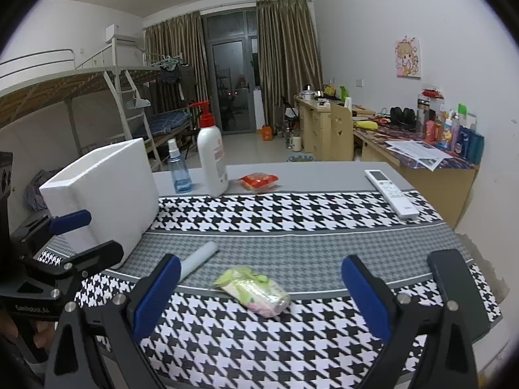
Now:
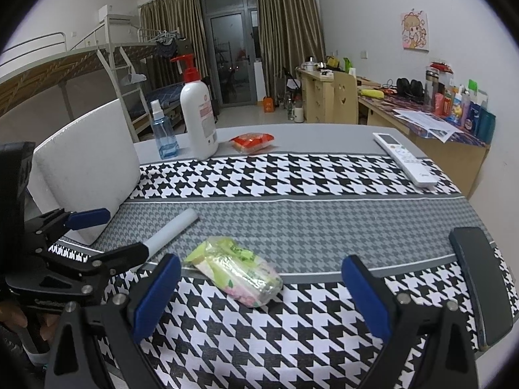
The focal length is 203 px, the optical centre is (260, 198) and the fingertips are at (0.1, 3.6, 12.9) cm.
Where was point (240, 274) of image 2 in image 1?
[260, 292]
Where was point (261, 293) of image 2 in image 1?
[276, 306]
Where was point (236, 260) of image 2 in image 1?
[256, 282]
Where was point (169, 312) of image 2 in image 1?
[200, 325]
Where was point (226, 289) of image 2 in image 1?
[248, 305]
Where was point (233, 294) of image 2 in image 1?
[253, 308]
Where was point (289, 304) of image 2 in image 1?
[296, 314]
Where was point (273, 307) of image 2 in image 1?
[283, 317]
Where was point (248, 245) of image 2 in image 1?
[261, 271]
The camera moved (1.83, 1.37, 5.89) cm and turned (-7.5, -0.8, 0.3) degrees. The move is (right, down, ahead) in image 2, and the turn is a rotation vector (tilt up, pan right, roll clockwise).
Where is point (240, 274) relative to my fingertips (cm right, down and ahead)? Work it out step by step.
Same point in image 1: (260, 292)
Lens distortion: small
With the camera's turn undone = (260, 292) rotated by (7.5, 0.8, -0.3) degrees = (263, 261)
Parallax in x = 263 − 240 = 23 px
Pixels from centre = 263 − 260 = 3 px
Depth = (focal length × move right − pixels from centre × move ahead) ÷ parallax = (203 × 1.83 − 3 × 5.89) ÷ 23 = (371.49 − 17.67) ÷ 23 = 353.82 ÷ 23 = 15.4 cm
Right of the camera ≈ -1.6 cm
Down from the camera ≈ 6.0 cm
Offset = (right, down, depth) − fingertips = (-1.6, 6.0, 15.4) − (0.1, 3.6, 12.9) = (-1.7, 2.4, 2.5) cm
Between the fingers? no
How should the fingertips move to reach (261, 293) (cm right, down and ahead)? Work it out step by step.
Same point in image 1: (276, 306)
Lens distortion: too large to triangulate
Estimated depth ≈ 14.1 cm
Right of the camera ≈ 0.1 cm
Down from the camera ≈ 7.1 cm
Offset = (right, down, depth) − fingertips = (0.1, 7.1, 14.1) − (0.1, 3.6, 12.9) = (0.0, 3.5, 1.2) cm
Between the fingers? no
